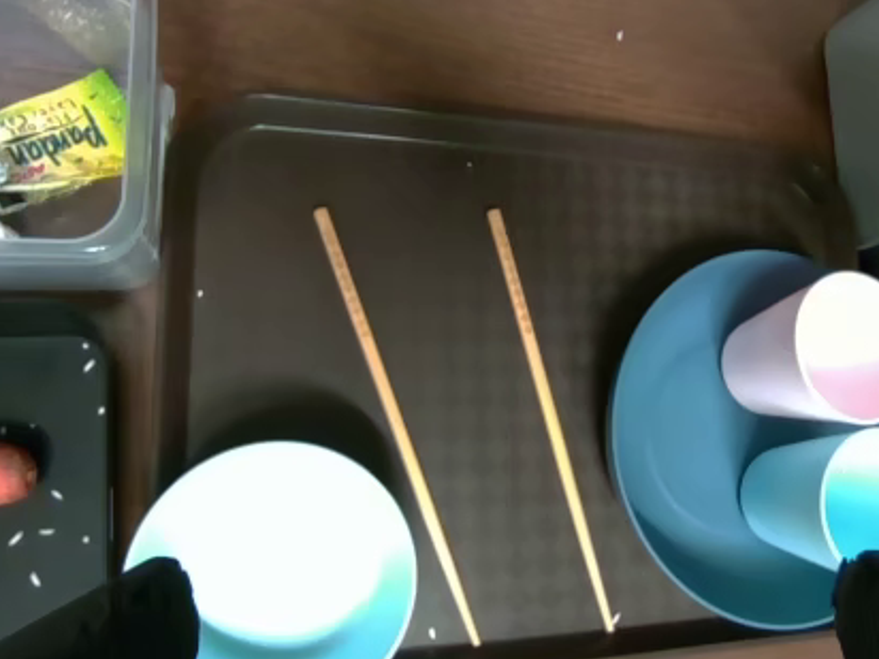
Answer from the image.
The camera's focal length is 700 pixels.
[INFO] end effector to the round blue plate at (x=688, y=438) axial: 26.7 centimeters.
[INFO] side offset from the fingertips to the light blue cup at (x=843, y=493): 17.9 centimeters to the right.
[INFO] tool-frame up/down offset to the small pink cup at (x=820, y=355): 9.1 centimeters down.
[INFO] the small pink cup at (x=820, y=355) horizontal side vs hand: Right.
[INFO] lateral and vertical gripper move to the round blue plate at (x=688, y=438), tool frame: 10.3 centimeters to the right; 15.2 centimeters down.
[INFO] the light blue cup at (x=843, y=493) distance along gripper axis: 22.9 centimeters.
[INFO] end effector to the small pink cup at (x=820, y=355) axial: 25.3 centimeters.
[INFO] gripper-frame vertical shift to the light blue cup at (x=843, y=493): 16.3 centimeters down.
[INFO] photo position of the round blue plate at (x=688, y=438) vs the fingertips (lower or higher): Higher.
